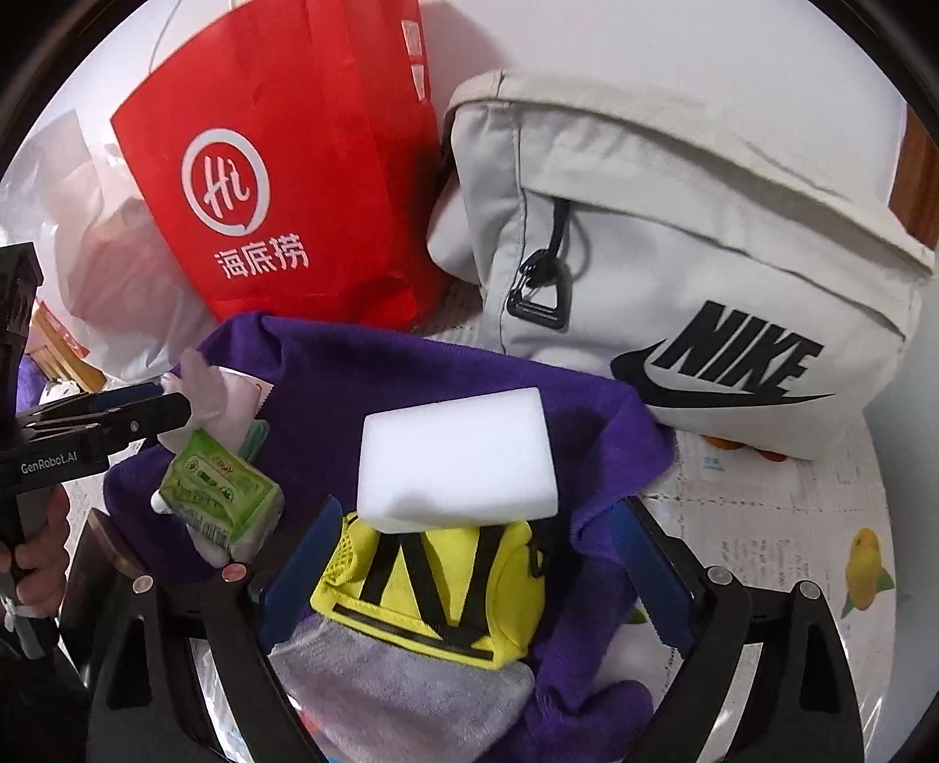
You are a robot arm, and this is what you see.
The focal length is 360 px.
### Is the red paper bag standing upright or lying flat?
Standing upright

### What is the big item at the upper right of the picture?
A light grey Nike bag

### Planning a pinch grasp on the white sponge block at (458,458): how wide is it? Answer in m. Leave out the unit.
0.054

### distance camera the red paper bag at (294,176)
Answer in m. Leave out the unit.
0.163

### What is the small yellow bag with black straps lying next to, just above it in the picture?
A white sponge-like block

